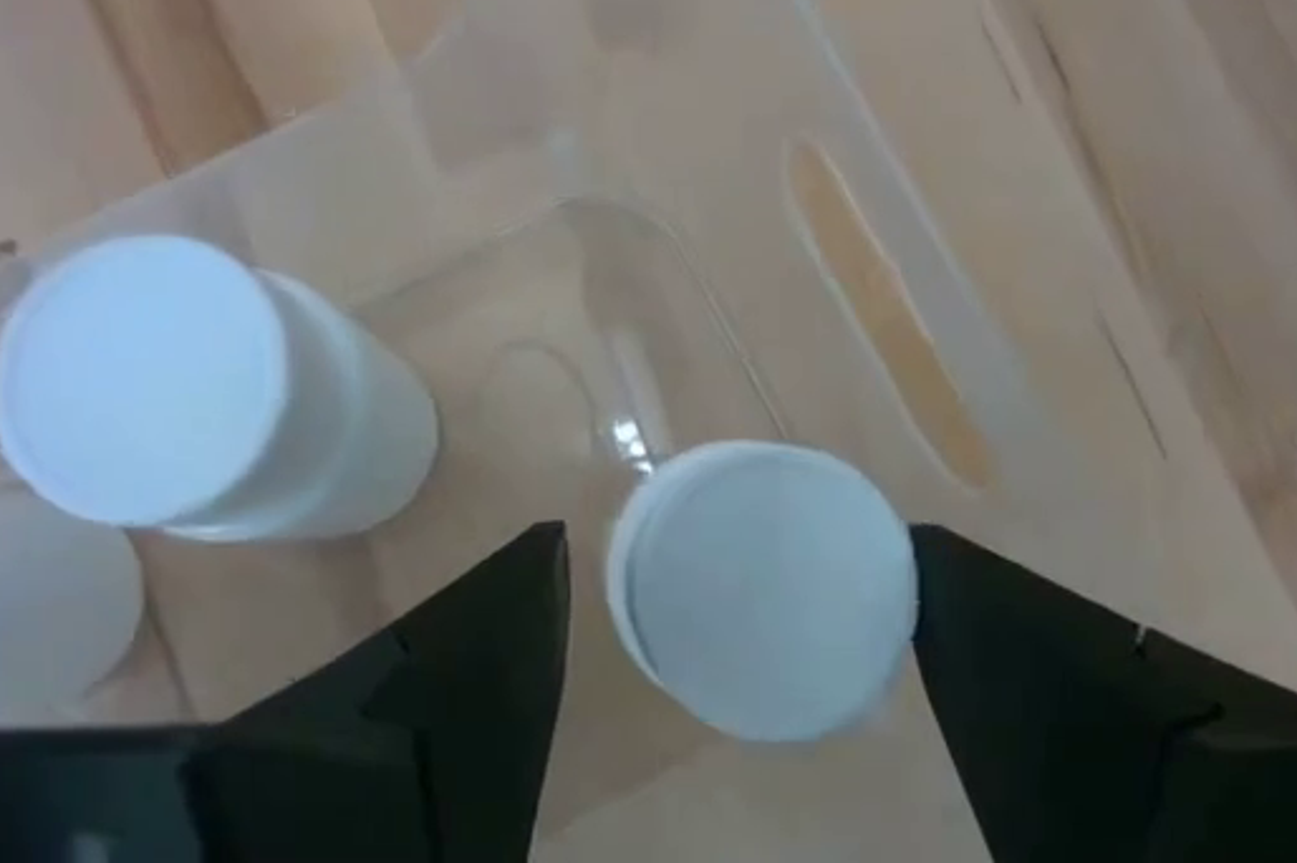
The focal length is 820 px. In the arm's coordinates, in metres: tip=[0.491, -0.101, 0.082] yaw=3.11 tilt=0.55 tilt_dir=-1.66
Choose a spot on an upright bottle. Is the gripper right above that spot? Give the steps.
Upright bottle: pixel (760, 584)
Spot straight below the gripper: (741, 560)
Gap right in the picture ≈ 0.001 m
Gap up in the picture ≈ -0.003 m
Picture right, in the arm's axes = (cos(yaw), sin(yaw)) = (cos(3.11), sin(3.11)) = (-1.000, 0.032)
Picture up, in the arm's axes = (-sin(yaw), cos(yaw)) = (-0.032, -1.000)
Move = gap right * picture right + gap up * picture up = 0.001 * (-1.000, 0.032) + (-0.003) * (-0.032, -1.000) = (-0.001, 0.003) m
New position = tip + move = (0.491, -0.101) + (-0.001, 0.003) = (0.490, -0.098) m
Length of the move = sqrt((-0.001)^2 + 0.003^2) = 0.003 m
Lined up (within 0.02 m)? 0.003 < 0.02, so yes
